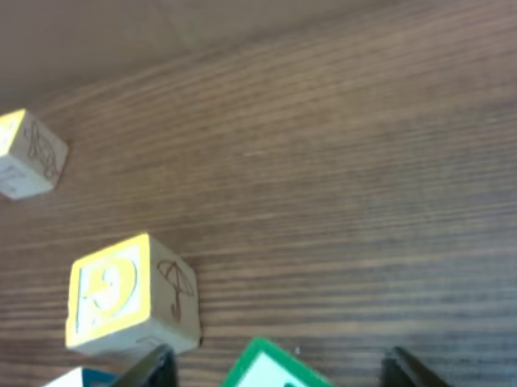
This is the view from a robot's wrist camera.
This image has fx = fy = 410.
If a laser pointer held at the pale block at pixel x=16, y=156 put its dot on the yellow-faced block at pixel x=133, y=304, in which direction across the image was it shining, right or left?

right

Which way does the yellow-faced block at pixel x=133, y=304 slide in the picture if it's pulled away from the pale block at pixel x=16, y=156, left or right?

right

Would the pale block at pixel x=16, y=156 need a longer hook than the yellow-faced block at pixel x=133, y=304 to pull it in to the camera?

yes

